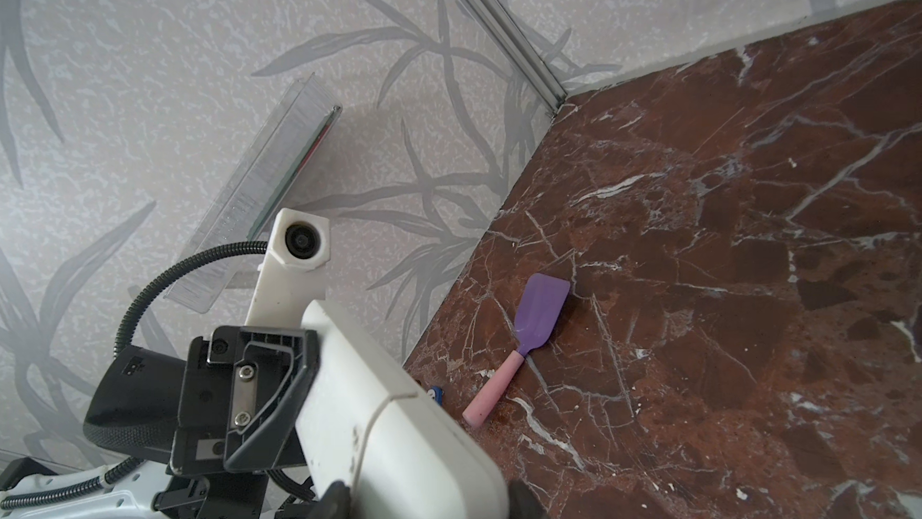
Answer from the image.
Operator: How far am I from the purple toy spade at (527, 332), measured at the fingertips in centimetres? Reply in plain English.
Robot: From the end effector fingertips to the purple toy spade at (527, 332) it is 38.0 centimeters.
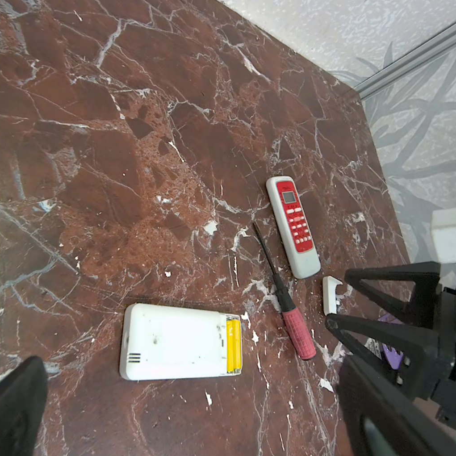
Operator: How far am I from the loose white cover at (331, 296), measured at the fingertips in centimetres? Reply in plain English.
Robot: From the end effector fingertips to the loose white cover at (331, 296) it is 39.8 centimeters.
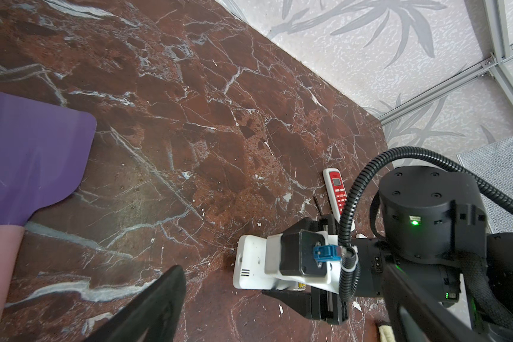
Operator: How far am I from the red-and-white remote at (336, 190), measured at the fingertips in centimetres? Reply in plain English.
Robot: From the end effector fingertips to the red-and-white remote at (336, 190) it is 36.4 centimeters.
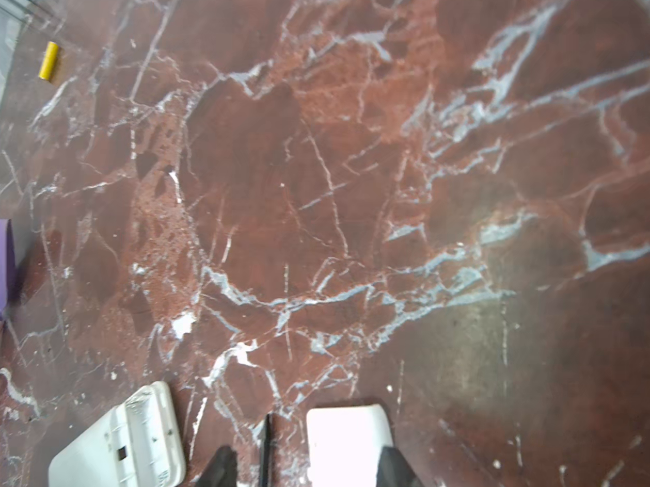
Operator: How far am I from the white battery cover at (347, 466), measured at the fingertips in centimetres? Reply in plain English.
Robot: From the end effector fingertips to the white battery cover at (347, 466) it is 5.3 centimeters.
